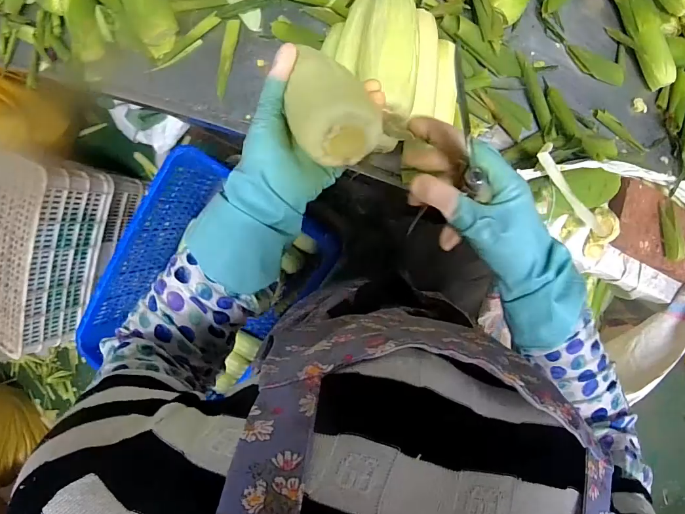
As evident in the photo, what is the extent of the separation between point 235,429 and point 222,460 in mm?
21

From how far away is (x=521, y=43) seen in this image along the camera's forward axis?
54.3 centimetres

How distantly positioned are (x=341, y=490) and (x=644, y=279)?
2.197ft

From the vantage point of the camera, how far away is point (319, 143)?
11.24 inches

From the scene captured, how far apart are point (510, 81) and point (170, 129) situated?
3.662ft

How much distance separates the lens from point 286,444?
170mm

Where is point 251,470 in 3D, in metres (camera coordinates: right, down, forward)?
(-0.037, 0.095, 0.156)

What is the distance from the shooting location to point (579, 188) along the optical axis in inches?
19.41

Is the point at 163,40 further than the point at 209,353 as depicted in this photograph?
Yes

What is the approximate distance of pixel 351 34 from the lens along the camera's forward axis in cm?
45.1

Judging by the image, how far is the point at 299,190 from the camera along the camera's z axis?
13.64 inches

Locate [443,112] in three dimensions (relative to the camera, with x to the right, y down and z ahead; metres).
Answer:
(0.138, -0.188, 0.500)

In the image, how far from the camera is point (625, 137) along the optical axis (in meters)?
0.518

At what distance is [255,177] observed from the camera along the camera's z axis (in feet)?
1.068

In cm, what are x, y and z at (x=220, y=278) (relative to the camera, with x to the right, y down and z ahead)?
(-10.3, 1.9, 33.4)

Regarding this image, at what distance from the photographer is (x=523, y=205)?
0.299 metres

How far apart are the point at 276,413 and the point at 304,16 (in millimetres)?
600

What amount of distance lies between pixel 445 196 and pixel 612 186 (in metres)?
0.379

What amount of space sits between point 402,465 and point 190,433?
3.99 inches
